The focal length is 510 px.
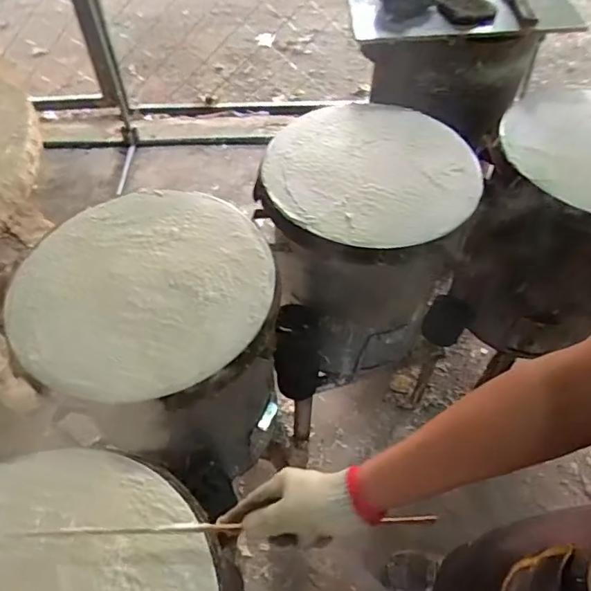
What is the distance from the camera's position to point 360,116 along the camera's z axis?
40.28 inches

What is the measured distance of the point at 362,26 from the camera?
1106mm

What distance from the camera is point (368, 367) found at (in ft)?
4.076

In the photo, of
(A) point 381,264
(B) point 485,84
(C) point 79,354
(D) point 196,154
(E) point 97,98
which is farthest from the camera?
(E) point 97,98

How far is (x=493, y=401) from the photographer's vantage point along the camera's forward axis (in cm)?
44.1

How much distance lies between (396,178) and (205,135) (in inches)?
65.03

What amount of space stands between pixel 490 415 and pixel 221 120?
7.668ft

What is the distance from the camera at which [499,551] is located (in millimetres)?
648

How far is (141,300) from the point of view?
73.9 cm

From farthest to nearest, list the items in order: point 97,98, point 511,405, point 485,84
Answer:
point 97,98
point 485,84
point 511,405

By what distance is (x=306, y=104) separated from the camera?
2706 millimetres

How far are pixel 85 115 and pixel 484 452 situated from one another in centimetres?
262.1

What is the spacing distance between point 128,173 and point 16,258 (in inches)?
34.82

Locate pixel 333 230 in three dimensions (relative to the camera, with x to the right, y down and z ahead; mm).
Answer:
(64, -109, 842)

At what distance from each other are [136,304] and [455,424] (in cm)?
47.9

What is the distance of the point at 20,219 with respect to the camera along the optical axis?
53.13 inches

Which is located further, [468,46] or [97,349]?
[468,46]

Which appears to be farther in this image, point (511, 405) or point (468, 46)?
point (468, 46)

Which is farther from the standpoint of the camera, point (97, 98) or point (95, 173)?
point (97, 98)

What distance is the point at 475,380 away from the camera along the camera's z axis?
1575 mm

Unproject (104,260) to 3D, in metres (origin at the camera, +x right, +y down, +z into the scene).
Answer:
(-0.295, -0.054, 0.780)

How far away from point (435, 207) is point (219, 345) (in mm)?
450

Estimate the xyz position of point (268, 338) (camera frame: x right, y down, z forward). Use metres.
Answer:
(-0.040, 0.063, 0.746)
